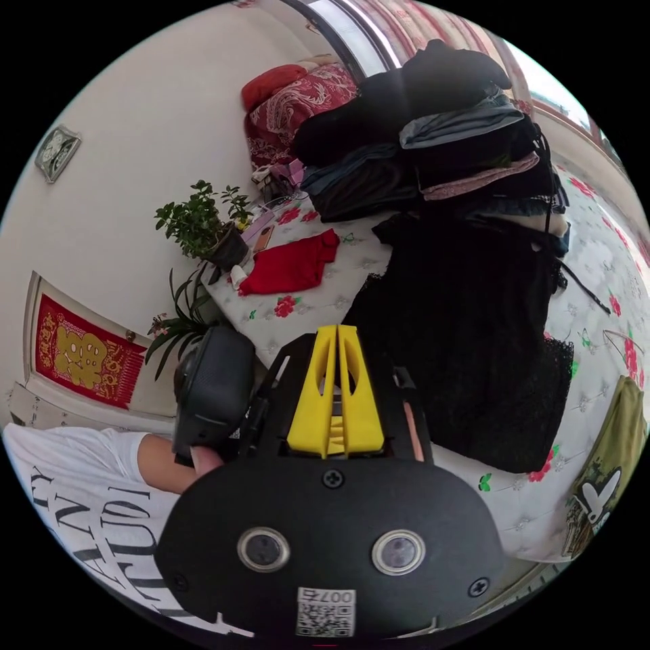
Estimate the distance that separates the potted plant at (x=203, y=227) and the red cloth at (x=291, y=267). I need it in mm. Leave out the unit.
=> 403
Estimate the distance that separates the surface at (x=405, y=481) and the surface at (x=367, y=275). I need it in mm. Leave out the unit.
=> 481
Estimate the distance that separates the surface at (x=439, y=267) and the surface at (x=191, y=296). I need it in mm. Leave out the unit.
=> 1268
